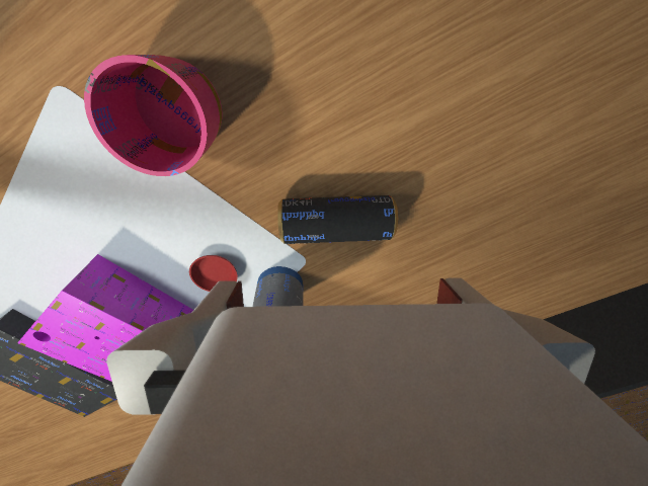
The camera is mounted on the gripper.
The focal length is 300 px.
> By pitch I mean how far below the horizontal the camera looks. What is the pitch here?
approximately 57°
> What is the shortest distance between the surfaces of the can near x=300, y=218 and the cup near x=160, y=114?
approximately 9 cm
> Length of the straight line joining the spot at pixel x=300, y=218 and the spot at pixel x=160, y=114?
approximately 18 cm
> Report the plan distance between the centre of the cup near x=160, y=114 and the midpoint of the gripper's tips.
approximately 15 cm
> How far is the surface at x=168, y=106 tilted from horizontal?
approximately 0°
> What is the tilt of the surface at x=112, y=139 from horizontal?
approximately 89°
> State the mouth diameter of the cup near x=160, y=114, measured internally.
approximately 8 cm
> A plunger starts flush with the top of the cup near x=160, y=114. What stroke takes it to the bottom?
approximately 7 cm
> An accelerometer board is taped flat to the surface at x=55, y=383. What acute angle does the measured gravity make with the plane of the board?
approximately 90°
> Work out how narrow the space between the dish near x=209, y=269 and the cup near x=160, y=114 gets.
approximately 13 cm
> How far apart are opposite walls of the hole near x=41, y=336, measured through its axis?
approximately 2 cm
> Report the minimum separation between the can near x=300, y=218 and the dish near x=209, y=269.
approximately 8 cm
